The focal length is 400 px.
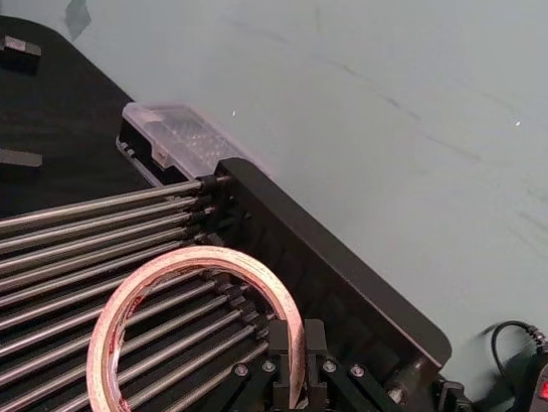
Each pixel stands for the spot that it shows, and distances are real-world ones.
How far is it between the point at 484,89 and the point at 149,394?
0.304 metres

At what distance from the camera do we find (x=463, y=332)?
0.328 meters

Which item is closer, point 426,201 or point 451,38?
point 451,38

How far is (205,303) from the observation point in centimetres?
30.0

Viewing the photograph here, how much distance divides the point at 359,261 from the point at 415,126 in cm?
12.5

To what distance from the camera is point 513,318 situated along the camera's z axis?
30.0cm

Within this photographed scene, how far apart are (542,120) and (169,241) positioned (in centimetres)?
29.3

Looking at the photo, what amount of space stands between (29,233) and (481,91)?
316 millimetres

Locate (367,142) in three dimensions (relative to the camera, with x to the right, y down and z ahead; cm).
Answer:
(8.4, -5.7, 35.4)

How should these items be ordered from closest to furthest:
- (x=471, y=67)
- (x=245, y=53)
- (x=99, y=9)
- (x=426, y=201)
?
(x=471, y=67) → (x=426, y=201) → (x=245, y=53) → (x=99, y=9)

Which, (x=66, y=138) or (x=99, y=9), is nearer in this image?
(x=66, y=138)

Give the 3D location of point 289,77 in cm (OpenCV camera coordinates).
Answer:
(1.5, -12.8, 39.6)

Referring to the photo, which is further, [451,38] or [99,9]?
[99,9]

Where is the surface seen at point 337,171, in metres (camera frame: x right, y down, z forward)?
(0.061, -0.033, 0.380)

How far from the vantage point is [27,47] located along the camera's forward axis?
23.7 centimetres

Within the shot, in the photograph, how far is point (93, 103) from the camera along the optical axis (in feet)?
1.687

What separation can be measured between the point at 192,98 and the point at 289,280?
11.53 inches

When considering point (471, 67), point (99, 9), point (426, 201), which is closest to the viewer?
point (471, 67)

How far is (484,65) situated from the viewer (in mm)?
283

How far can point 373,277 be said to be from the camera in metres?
0.275

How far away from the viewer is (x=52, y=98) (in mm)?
485

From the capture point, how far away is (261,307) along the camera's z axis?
1.029 feet

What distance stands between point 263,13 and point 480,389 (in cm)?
40.2
